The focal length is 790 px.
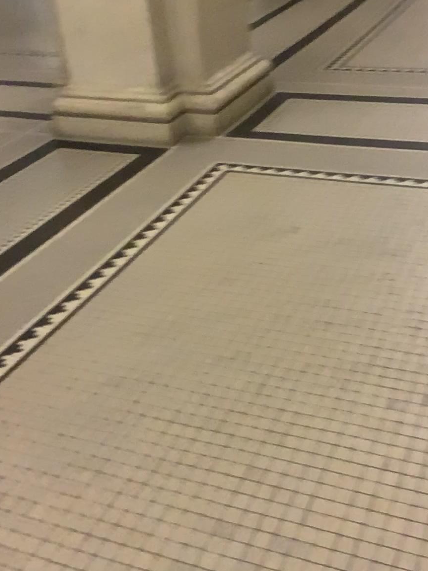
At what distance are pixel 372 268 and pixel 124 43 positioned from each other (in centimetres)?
201

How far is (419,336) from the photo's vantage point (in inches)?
91.5

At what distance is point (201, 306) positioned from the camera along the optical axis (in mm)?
2589

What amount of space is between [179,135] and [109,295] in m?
1.55

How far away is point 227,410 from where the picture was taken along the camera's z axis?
6.94 ft

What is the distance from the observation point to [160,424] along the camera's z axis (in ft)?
6.84

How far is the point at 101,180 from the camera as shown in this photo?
143 inches

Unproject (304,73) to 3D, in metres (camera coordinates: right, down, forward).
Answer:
(0.55, -1.29, 4.73)

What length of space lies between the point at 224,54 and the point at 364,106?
80 centimetres

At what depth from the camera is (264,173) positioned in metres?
3.54

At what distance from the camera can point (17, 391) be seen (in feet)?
7.44

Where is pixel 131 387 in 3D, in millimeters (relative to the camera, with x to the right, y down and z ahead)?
(-231, 286, 2234)

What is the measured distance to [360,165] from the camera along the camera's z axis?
352cm

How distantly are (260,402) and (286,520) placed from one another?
424 mm

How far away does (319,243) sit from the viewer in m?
2.91

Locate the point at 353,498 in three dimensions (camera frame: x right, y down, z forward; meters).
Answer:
(0.32, 0.48, 1.80)
